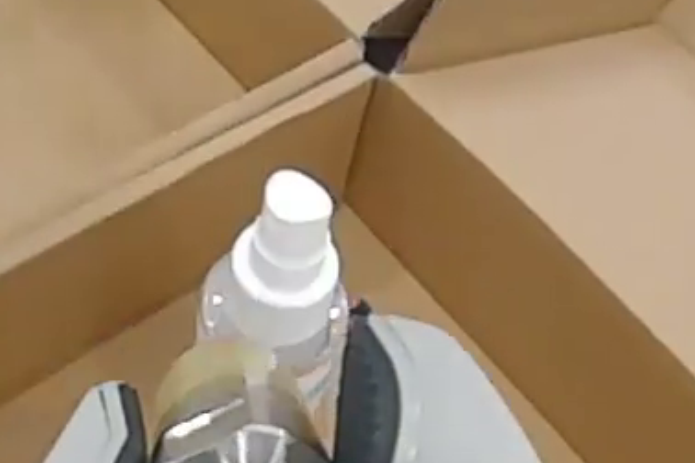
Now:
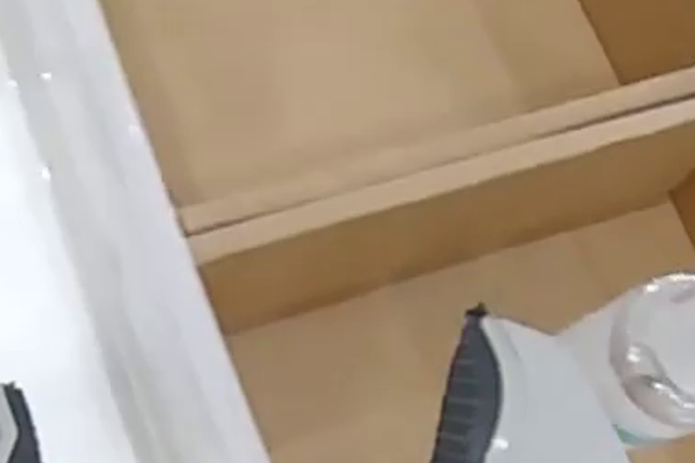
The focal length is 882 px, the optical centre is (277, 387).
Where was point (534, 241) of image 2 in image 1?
hidden
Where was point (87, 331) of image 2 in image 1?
out of view
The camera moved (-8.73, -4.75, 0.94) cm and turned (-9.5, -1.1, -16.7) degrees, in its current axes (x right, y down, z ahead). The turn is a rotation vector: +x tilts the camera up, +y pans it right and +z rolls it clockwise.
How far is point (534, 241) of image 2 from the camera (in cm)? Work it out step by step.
In image 1: hidden, so can't triangulate
Depth by eye ≈ 31.7 cm
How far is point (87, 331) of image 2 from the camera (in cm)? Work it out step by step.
In image 1: out of view, so can't triangulate
Depth by eye ≈ 28.7 cm
